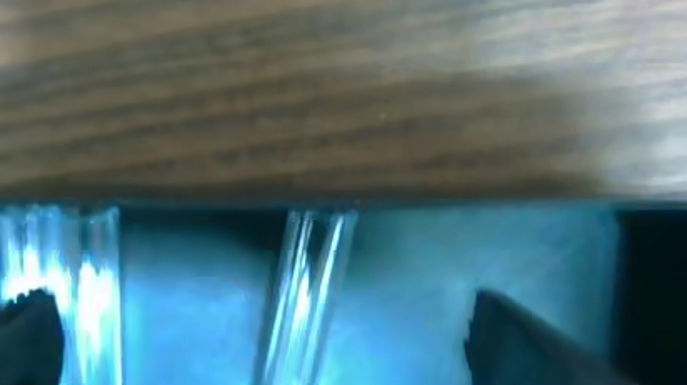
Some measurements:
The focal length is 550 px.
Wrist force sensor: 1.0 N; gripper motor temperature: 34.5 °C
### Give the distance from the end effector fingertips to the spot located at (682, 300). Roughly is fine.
10 cm.

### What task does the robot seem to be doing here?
Unclear from this view

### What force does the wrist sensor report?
1.0 N

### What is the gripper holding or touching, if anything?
Nothing can clearly be seen held between the dark fingertips at the bottom of the photo.

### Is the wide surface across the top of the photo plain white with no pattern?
No, it is brown with streaks like wood grain.

